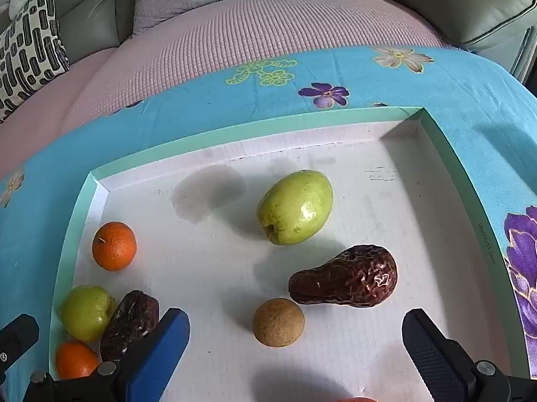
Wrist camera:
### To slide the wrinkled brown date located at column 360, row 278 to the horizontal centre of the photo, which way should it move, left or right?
Left.

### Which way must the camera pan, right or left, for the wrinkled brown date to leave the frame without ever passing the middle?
Left.

